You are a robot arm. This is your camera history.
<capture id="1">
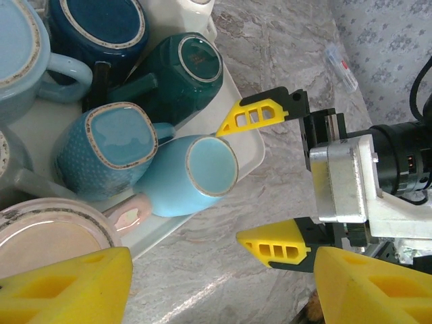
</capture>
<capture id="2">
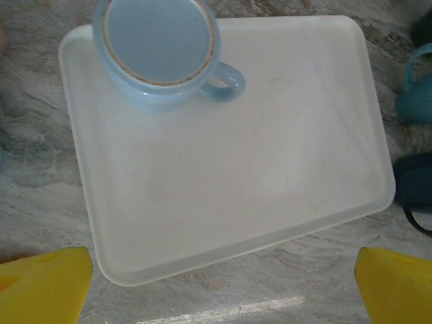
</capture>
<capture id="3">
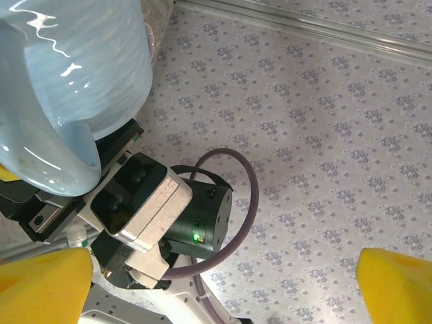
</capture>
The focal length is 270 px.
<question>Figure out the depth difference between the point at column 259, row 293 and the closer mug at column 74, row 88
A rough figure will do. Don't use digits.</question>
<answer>Sixty-four centimetres</answer>
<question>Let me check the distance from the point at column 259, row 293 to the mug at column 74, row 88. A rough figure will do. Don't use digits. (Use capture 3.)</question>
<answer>Seventy-eight centimetres</answer>
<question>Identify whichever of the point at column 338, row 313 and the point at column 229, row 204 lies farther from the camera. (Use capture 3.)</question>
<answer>The point at column 338, row 313</answer>
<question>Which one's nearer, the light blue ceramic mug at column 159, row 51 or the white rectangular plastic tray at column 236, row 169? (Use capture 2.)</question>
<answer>The light blue ceramic mug</answer>
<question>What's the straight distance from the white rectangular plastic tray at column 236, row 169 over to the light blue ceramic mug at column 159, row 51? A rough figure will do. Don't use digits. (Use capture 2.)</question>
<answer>Sixteen centimetres</answer>
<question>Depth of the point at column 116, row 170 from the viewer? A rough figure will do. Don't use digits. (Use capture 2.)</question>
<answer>Twenty-eight centimetres</answer>
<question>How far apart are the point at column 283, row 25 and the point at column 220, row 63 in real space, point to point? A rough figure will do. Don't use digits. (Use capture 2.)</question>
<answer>Sixteen centimetres</answer>
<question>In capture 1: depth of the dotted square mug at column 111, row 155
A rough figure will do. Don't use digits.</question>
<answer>Nineteen centimetres</answer>
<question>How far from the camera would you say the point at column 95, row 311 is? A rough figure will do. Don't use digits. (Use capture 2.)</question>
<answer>Twenty-six centimetres</answer>
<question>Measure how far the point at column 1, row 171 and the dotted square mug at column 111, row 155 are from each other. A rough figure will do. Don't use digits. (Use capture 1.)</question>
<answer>Six centimetres</answer>
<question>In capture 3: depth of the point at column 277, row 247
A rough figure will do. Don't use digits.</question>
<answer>Seventy-five centimetres</answer>
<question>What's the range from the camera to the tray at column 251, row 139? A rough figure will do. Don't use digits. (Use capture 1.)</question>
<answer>Forty-two centimetres</answer>
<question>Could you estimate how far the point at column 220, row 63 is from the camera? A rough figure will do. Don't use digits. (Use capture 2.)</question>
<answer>Twenty-four centimetres</answer>
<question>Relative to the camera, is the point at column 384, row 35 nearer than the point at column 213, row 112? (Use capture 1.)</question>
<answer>No</answer>
